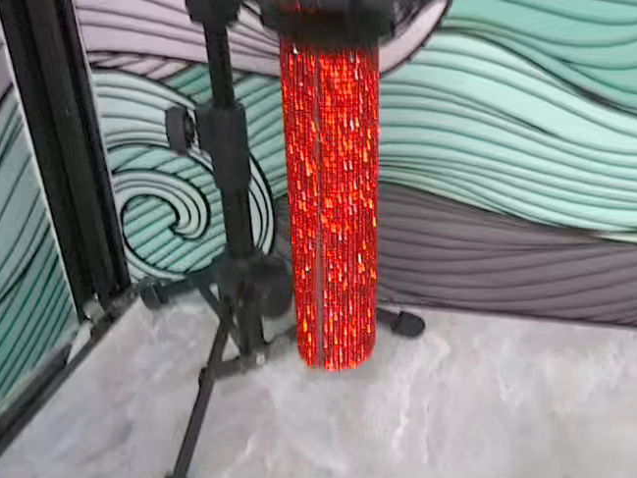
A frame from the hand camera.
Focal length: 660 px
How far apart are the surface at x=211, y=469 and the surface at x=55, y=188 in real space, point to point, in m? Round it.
0.23 m
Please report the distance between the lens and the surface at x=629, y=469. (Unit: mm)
342 mm
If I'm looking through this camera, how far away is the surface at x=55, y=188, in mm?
510 mm
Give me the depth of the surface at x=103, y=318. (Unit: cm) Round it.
52 cm
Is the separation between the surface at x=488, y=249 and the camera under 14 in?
No
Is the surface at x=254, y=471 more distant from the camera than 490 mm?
No
